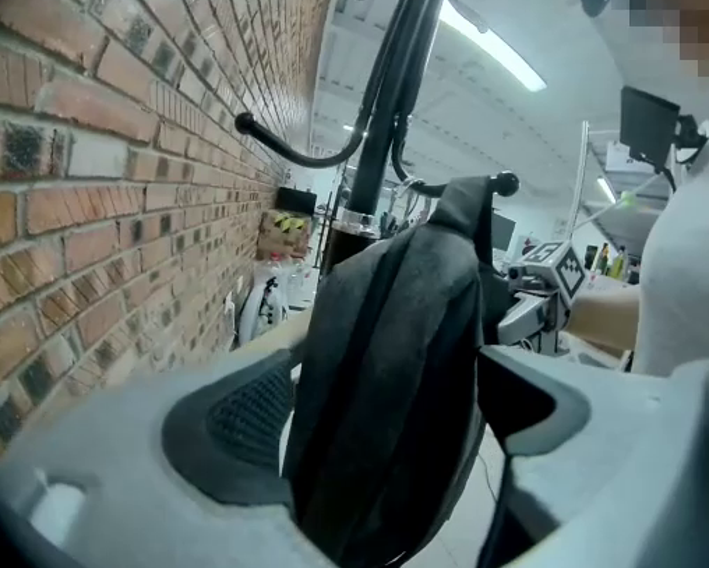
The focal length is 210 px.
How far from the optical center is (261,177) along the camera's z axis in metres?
1.213

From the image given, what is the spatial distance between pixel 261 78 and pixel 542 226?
5117 mm

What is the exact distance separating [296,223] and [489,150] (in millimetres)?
3799

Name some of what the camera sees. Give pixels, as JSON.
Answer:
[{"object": "bag", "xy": [391, 346]}]

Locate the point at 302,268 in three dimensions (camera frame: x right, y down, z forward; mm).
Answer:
(-490, -137, 1972)

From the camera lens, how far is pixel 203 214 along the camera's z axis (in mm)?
583

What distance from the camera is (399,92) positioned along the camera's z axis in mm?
162

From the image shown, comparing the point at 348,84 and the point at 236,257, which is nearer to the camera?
the point at 236,257

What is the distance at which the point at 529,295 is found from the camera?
0.211m

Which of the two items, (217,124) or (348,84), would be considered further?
(348,84)

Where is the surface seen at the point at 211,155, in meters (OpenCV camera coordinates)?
(-0.437, -0.356, 0.506)

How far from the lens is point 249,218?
118.3 cm

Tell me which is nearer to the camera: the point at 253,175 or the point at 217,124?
the point at 217,124

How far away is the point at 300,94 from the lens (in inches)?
55.67

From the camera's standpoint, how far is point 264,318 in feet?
4.067

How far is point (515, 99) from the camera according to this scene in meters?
1.463

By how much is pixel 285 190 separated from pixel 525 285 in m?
2.253

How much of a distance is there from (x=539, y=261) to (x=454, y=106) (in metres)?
3.375
